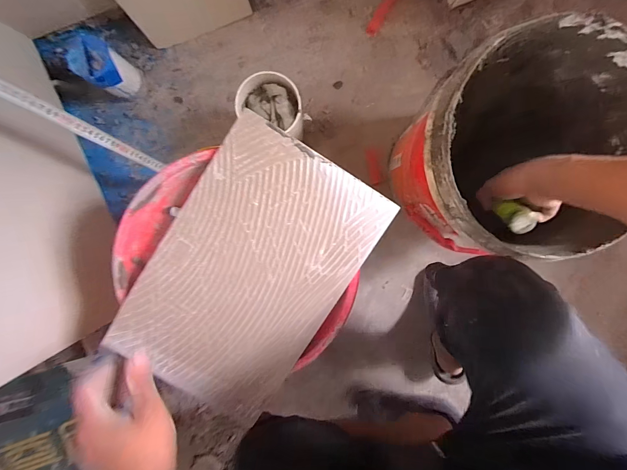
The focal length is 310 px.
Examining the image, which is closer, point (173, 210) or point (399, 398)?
point (173, 210)

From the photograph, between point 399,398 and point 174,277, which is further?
point 399,398

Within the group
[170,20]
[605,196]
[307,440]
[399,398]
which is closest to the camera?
[605,196]

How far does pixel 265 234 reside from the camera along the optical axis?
38.1cm

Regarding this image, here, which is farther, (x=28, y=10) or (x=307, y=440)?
(x=28, y=10)

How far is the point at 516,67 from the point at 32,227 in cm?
83.0

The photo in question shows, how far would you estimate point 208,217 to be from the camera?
375 millimetres

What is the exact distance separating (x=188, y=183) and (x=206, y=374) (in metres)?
0.244

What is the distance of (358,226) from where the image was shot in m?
0.384

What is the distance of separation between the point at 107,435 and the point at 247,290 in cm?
18.6

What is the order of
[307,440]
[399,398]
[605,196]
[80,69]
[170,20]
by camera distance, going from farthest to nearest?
[399,398], [170,20], [80,69], [307,440], [605,196]

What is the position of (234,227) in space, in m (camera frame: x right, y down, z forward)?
(-0.097, -0.008, 0.380)

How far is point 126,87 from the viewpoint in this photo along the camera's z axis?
0.657 meters

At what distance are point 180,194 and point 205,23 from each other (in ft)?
1.616

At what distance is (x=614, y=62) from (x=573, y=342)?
1.309ft

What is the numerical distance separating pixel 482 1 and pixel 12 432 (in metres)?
1.306

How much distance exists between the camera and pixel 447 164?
1.306 ft

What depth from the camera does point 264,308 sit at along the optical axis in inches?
15.43

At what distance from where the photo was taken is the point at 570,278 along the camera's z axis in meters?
0.762

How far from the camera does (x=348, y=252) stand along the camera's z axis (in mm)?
386

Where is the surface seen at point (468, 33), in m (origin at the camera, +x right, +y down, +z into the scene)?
(0.346, -0.449, 0.691)

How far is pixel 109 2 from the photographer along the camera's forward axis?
0.609 m

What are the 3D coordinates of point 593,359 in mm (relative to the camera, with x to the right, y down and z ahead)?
(282, 126, 305)
